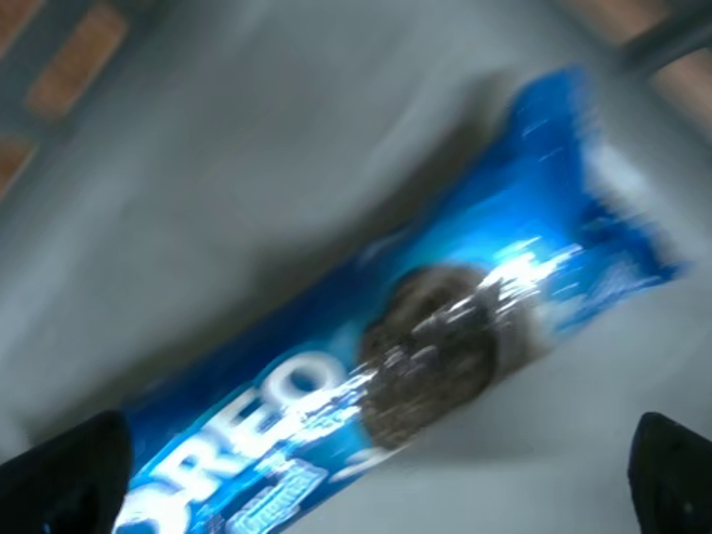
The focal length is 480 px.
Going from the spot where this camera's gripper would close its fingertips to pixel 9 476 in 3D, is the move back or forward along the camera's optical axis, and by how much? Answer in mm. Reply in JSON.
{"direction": "back", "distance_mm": 27}

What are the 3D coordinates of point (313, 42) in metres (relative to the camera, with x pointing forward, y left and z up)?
(0.145, 0.013, 0.067)

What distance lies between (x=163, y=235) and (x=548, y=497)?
157 millimetres

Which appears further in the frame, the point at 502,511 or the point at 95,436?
the point at 502,511

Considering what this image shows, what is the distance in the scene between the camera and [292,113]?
0.151 m

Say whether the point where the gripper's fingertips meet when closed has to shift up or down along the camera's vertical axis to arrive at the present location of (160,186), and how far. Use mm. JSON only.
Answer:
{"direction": "up", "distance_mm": 59}

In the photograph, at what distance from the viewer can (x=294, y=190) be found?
155 mm

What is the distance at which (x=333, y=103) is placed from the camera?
0.150m

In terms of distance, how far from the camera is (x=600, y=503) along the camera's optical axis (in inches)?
6.40

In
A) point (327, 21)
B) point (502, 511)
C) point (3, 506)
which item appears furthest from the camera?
point (502, 511)

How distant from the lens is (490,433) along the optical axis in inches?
6.24

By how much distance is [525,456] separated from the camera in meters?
0.160

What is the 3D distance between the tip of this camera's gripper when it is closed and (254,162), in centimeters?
9.5

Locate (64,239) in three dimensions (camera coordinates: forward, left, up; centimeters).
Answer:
(14.6, 8.7, 0.8)

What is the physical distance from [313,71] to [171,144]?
0.048m

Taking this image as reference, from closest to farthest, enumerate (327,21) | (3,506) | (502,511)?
(3,506) < (327,21) < (502,511)

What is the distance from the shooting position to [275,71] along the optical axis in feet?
0.479

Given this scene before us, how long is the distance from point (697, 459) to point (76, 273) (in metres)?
0.163

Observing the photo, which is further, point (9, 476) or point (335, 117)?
point (335, 117)

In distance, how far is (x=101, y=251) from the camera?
0.497 ft

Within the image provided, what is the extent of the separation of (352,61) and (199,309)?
0.301 ft

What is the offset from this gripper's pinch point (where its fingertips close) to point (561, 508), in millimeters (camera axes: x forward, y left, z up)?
(69, -69, -50)

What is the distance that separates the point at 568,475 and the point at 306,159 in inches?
5.43

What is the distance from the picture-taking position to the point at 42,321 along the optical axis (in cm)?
15.4

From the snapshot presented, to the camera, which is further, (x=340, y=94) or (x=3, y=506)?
(x=340, y=94)

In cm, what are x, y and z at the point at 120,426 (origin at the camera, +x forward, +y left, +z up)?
(9.0, 4.3, -2.9)

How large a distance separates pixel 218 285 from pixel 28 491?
3.68 inches
